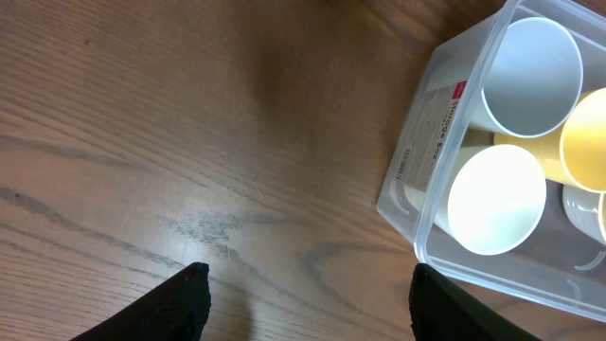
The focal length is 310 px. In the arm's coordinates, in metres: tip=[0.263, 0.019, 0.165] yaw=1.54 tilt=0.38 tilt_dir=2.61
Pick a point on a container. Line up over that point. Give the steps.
Container: at (417, 180)
Spot straight below the gripper: (265, 186)
Error right in the image ≈ 0.103 m
Error up in the image ≈ 0.014 m
Image right, in the arm's axes = (cos(yaw), sin(yaw)) = (cos(1.54), sin(1.54)) = (0.031, 1.000)
Image up, in the arm's axes = (-sin(yaw), cos(yaw)) = (-1.000, 0.031)
Move = error right × image right + error up × image up = 0.103 × (0.031, 1.000) + 0.014 × (-1.000, 0.031) = (-0.011, 0.103) m
New position = tip + move = (0.263, 0.019) + (-0.011, 0.103) = (0.252, 0.122) m
Distance to move = √((-0.011)² + 0.103²) = 0.104 m
Already lined up (within 0.02 m)? 0.104 ≥ 0.02, so no
